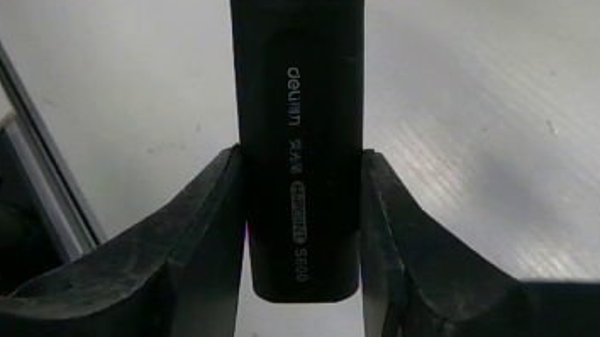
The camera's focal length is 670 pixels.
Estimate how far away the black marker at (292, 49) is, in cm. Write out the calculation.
True size ≈ 2.7 cm
Opposite edges: (233, 49), (363, 49)
Apparent size = 363 - 233 = 130 px
Distance = focal length × true size / apparent size = 670 × 2.7 / 130 = 13.9 cm
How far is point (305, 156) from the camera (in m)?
0.14
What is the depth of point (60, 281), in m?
0.08
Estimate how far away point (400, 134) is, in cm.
37.9
